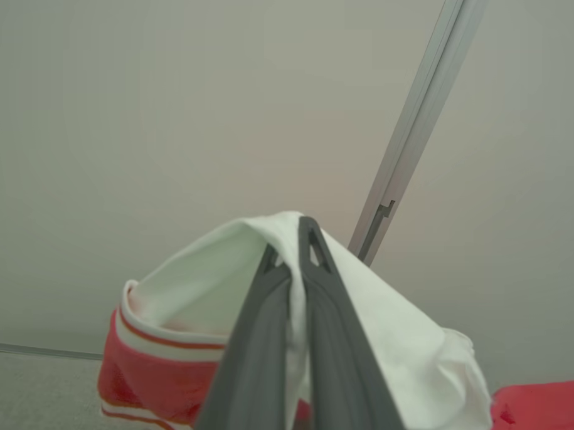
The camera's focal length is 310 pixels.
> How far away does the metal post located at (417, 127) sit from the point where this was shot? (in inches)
approximately 18.0 inches
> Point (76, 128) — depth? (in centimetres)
approximately 44.4 centimetres
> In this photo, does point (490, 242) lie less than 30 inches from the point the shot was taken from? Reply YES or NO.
YES
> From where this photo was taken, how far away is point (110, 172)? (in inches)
approximately 18.7 inches
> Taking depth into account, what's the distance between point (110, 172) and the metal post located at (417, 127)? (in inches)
approximately 18.7 inches
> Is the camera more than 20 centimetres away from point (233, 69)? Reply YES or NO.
YES
